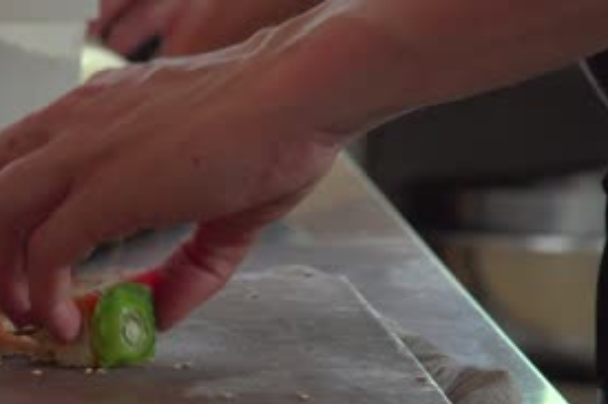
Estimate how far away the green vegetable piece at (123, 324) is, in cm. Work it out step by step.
Edge pixels: (123, 281), (123, 366)
Actual size ≈ 3.6 cm
Size in the image = 366 − 281 = 85 px
Focal length ≈ 2650 px
Distance from the camera = focal length × actual size / size in the image = 2650 × 3.6 / 85 = 112.2 cm
